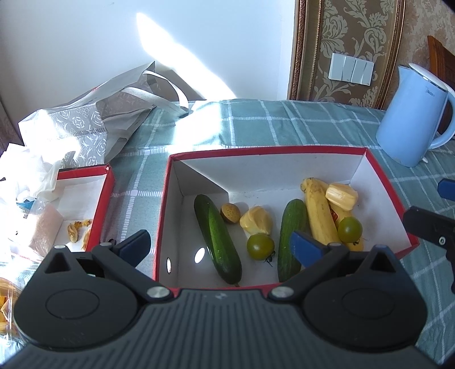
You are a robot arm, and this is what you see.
- How wide is the small brown fruit, for grasping purposes?
- About 0.028 meters.
- closest to cam between the checked table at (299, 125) and the small brown fruit?
- The small brown fruit.
- I need to know which of the grey bag and the red box is farther from the camera.
- The grey bag.
